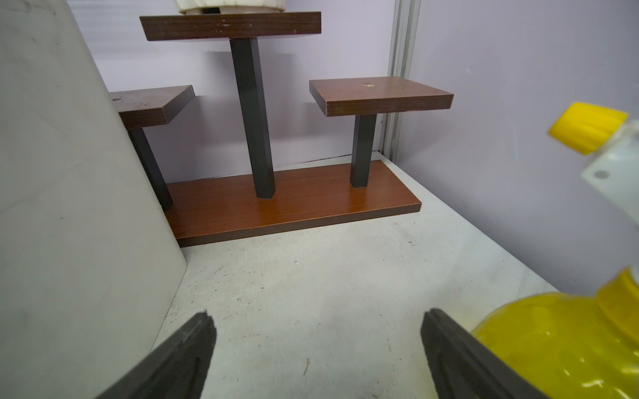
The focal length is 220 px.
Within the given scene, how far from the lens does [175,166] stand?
1.345 feet

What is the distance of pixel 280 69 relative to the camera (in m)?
0.39

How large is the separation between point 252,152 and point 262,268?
0.490ft

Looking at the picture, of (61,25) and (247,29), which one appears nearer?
(61,25)

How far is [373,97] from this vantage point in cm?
25.1

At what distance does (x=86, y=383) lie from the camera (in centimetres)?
13.9

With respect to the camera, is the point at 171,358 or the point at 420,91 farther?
the point at 420,91

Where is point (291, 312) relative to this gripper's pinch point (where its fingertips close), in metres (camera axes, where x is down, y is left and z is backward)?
(0.059, 0.024, -0.129)

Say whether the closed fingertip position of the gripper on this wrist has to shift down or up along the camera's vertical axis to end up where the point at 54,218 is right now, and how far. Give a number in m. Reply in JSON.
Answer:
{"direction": "up", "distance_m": 0.038}

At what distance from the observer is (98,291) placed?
0.500ft

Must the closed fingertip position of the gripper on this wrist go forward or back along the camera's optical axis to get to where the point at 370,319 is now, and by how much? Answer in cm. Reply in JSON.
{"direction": "forward", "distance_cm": 12.3}

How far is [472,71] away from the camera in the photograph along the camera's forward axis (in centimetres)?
31.3

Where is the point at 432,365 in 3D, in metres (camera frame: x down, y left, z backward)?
(0.064, -0.047, -0.090)

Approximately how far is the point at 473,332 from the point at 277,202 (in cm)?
27.0

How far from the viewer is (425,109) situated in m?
0.26

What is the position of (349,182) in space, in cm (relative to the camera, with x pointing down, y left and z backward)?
(-2.2, -6.1, -40.1)

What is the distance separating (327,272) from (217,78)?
1.084 ft

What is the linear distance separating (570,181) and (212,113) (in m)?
0.48

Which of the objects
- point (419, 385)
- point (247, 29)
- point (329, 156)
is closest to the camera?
point (419, 385)

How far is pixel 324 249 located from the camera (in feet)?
0.96

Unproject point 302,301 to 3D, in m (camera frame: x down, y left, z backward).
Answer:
(0.104, 0.013, -0.234)

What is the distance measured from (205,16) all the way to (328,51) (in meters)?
0.26

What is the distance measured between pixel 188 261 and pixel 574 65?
0.46 metres

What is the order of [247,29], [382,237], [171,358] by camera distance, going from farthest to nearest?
1. [382,237]
2. [247,29]
3. [171,358]

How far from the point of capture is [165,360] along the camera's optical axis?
0.07 metres

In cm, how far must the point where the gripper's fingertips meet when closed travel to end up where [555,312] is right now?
11.7
